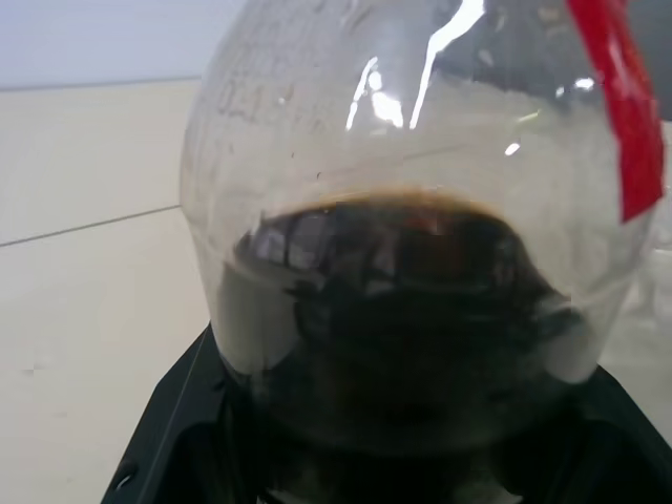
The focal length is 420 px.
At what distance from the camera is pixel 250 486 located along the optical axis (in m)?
0.068

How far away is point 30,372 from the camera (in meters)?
0.167

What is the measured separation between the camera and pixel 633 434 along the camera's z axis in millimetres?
63

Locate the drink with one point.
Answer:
(394, 316)

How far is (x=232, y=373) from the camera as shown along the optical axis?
0.227ft

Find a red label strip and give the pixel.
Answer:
(614, 117)

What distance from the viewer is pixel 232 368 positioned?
7.1 centimetres

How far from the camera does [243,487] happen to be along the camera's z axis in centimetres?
6.8

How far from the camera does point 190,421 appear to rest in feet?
0.201

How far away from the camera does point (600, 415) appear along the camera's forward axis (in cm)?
6.6
